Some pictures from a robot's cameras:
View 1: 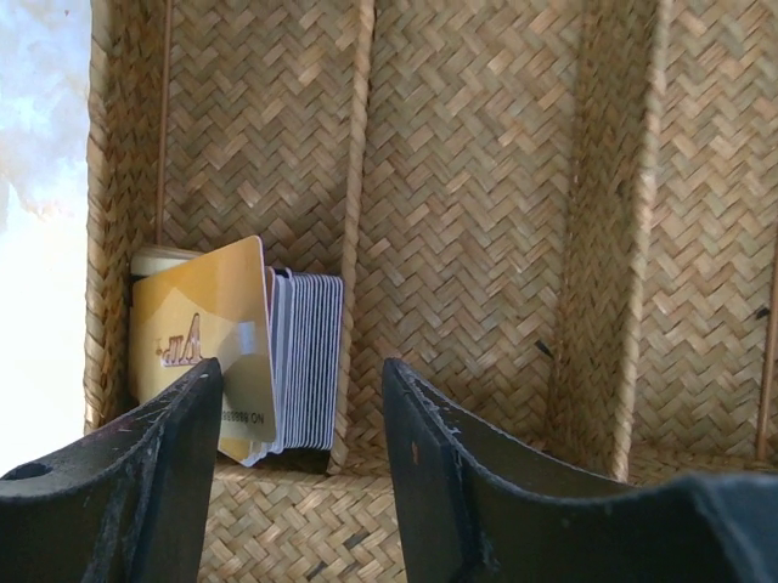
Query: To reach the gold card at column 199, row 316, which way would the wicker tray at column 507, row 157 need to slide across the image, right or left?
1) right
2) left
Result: 2) left
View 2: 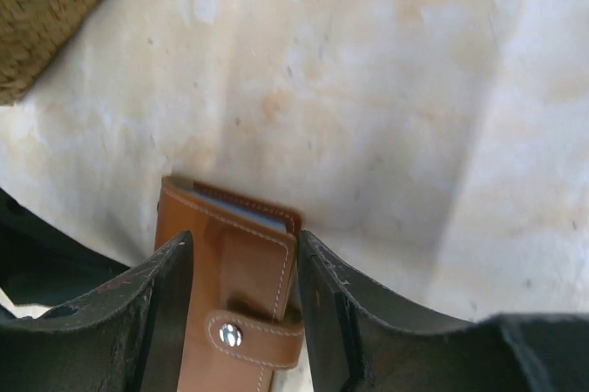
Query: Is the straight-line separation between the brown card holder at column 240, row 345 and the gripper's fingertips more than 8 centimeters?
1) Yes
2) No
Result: 2) No
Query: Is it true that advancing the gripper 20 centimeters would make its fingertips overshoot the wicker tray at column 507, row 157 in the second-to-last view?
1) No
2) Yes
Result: 2) Yes
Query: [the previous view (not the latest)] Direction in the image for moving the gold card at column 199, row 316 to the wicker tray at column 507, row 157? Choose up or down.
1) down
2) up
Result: 2) up
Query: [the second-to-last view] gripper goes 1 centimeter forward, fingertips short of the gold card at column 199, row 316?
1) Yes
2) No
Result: 1) Yes
